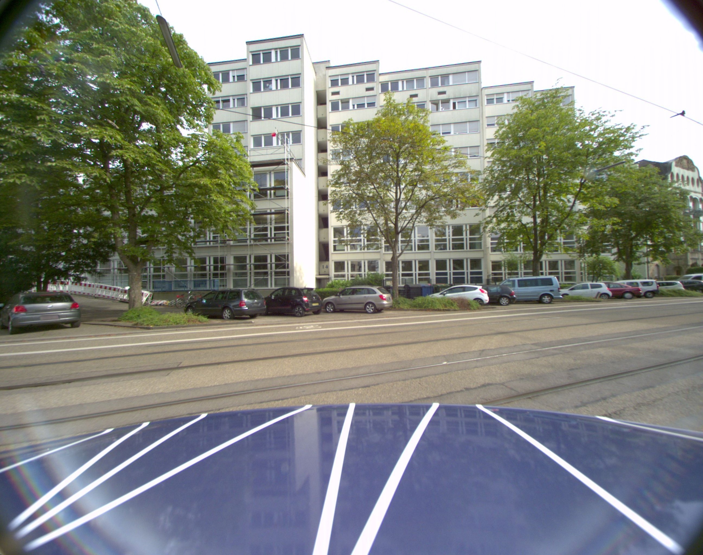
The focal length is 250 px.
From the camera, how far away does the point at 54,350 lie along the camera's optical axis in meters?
6.98

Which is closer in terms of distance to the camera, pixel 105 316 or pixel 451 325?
pixel 451 325

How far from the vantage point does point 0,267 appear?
12462 mm

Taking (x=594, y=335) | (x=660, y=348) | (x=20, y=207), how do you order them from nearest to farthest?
(x=660, y=348) → (x=594, y=335) → (x=20, y=207)

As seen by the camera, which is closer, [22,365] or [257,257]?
[22,365]

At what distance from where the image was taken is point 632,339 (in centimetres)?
790

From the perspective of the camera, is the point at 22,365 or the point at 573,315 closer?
the point at 22,365

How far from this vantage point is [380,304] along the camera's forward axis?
1295 centimetres

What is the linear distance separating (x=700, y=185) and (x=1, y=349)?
248 feet

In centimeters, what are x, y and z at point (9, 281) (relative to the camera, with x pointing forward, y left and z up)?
(1250, 1737, -5)

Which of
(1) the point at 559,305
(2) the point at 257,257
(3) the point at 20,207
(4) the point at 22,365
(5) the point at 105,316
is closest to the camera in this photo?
(4) the point at 22,365

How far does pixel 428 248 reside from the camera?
89.1 ft

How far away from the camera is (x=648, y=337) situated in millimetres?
8174

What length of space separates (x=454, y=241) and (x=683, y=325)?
17.7 meters

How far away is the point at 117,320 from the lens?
12680 millimetres

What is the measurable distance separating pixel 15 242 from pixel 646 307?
3997 centimetres

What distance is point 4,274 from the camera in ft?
40.7

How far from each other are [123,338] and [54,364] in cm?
320

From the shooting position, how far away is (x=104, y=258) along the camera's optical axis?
1518 cm

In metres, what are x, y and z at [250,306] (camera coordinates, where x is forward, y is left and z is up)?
(11.15, 4.62, -1.18)

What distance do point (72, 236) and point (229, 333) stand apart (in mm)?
12321

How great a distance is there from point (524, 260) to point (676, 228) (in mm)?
11238

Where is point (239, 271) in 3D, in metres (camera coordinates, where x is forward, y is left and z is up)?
(20.56, 9.45, 0.68)
